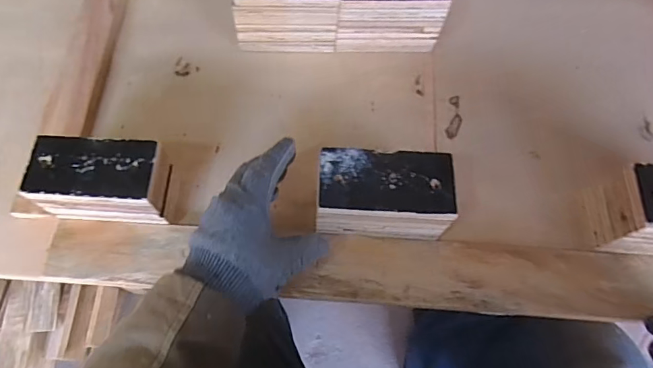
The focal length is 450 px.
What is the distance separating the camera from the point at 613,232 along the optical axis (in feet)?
1.439

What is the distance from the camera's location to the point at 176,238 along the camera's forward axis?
0.447 metres

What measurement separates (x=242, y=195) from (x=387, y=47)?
0.958ft

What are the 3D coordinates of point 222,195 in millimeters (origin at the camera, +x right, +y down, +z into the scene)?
(-92, 9, 389)

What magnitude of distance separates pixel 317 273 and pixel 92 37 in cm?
39.5

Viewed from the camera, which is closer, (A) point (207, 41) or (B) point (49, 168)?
(B) point (49, 168)

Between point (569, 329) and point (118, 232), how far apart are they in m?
0.503

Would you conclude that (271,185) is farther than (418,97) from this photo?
No

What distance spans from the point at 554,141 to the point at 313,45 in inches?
11.38

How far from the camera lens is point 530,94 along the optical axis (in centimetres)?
54.1

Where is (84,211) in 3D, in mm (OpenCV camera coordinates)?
(-239, 27, 427)

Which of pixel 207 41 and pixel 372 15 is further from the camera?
pixel 207 41

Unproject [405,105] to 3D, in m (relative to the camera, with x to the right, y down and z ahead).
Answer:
(0.089, -0.092, 0.533)

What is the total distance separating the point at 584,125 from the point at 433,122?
0.540 ft

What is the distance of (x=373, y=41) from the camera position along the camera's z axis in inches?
21.14

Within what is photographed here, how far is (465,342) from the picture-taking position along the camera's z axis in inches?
27.85

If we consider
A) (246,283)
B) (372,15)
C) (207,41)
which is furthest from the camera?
(207,41)

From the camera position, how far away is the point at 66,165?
0.389 metres

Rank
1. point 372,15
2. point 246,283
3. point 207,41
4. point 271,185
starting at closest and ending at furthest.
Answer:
point 246,283
point 271,185
point 372,15
point 207,41

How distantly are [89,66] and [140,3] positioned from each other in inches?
4.60

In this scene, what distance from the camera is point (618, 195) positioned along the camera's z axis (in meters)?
0.433

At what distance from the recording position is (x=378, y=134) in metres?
0.518

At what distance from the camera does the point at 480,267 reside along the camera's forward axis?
1.510 ft
